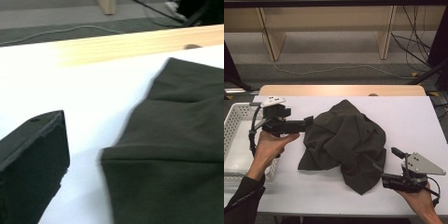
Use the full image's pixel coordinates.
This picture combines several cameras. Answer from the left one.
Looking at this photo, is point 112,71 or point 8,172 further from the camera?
point 112,71

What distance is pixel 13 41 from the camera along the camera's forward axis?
1537mm

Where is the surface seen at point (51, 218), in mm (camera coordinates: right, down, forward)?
(-56, 103, 265)

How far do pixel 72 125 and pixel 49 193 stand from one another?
0.849ft

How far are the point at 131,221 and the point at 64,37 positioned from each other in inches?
59.69

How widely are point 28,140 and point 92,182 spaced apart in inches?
9.01

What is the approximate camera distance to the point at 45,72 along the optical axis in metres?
0.402

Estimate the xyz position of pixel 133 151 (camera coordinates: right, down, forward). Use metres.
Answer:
(0.020, 0.035, 0.229)

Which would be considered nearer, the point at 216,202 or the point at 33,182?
the point at 33,182

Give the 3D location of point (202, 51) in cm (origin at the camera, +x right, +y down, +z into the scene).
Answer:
(18.2, -12.2, 48.4)

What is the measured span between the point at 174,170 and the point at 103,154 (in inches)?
2.76

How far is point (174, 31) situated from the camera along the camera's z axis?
56.1 centimetres

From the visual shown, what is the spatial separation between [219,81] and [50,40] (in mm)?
1423

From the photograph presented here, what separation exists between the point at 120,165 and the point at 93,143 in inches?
3.88

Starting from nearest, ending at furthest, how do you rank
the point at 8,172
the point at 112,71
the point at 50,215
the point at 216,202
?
1. the point at 8,172
2. the point at 216,202
3. the point at 50,215
4. the point at 112,71

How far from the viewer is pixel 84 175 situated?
0.974 ft

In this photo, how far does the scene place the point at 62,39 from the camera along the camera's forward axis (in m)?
1.591

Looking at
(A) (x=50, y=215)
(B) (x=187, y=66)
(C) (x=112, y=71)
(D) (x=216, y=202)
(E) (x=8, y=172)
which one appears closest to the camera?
(E) (x=8, y=172)

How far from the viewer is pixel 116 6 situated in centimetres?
194.1

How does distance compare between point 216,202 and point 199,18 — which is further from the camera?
point 199,18

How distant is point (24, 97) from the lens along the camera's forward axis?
1.203 feet

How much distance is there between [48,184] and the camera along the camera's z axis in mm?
82

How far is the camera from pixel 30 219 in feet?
0.245
